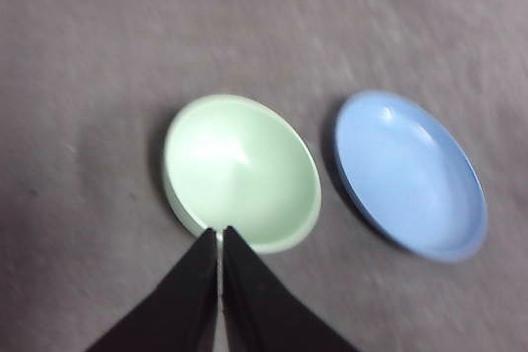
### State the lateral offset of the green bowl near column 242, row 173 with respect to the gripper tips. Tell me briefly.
Estimate: 0.7 in right.

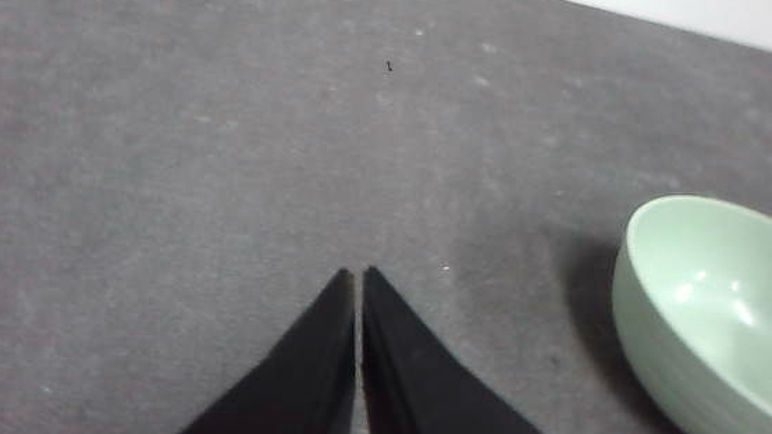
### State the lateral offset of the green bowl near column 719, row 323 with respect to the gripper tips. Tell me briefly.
Estimate: 6.8 in right.

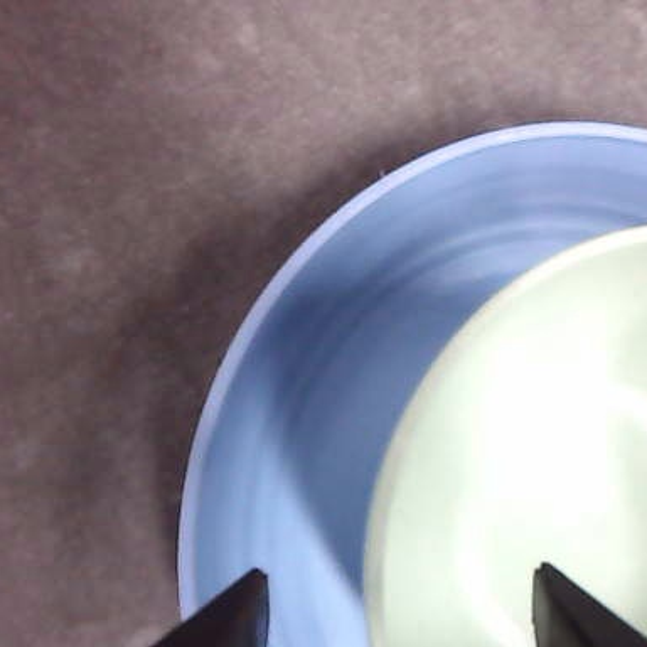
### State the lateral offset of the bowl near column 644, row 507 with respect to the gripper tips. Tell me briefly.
Estimate: 2.6 in right.

